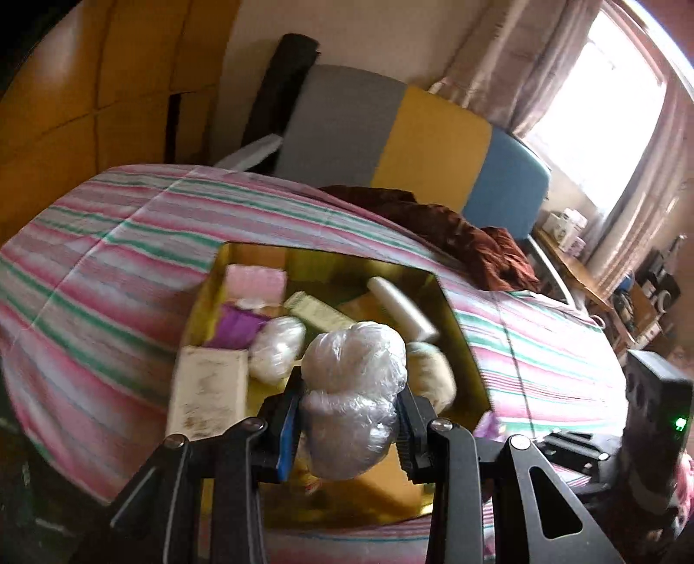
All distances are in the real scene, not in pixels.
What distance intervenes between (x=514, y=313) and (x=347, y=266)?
0.371 meters

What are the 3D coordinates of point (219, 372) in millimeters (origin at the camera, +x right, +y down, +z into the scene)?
(-92, 49, 174)

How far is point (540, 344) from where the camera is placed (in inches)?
16.85

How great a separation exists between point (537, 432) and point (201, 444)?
15.85 inches

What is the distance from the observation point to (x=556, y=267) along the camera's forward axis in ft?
3.177

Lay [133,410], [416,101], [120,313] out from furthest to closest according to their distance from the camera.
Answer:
[416,101]
[120,313]
[133,410]

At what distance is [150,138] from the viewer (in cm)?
64.7

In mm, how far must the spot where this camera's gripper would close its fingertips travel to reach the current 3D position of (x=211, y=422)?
99

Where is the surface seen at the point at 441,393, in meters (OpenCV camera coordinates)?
(0.088, 0.082, 0.225)

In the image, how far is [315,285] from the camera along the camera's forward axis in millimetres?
340

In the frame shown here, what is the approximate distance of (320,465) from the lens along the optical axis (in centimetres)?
9.0

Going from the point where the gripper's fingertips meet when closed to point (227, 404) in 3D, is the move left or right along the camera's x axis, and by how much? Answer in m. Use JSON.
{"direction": "left", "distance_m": 0.080}

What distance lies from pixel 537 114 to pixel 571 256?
2.751 feet

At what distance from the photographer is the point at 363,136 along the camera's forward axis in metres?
0.835

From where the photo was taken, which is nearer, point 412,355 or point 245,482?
point 245,482

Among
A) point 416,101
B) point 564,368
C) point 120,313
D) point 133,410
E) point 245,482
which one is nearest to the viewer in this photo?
point 245,482

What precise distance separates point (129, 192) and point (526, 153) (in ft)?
4.421

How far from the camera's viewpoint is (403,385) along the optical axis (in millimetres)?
102

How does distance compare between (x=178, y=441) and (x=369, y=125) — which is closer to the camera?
(x=178, y=441)

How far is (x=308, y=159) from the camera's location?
2.937ft

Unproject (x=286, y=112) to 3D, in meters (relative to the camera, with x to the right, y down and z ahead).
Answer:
(-0.233, -0.751, 0.829)

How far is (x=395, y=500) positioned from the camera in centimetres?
13.7

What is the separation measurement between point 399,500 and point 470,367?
16.7 cm

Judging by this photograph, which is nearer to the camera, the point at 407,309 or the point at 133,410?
the point at 133,410

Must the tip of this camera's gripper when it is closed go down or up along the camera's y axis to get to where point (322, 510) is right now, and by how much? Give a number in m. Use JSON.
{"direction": "down", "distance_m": 0.126}

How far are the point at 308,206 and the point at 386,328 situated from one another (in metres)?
0.425

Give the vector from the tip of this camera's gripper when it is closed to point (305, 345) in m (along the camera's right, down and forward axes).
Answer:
(-0.040, 0.007, 0.136)
